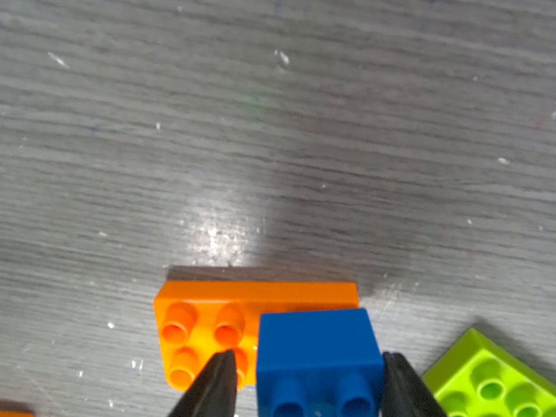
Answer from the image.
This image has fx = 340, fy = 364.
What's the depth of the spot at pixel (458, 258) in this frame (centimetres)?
10.2 centimetres
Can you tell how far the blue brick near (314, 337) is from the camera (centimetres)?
9.5 centimetres
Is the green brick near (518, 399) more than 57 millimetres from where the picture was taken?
yes
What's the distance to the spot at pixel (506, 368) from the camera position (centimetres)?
10.5 centimetres
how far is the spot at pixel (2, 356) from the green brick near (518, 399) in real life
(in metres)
0.179 metres
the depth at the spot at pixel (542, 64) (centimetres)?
7.7 centimetres
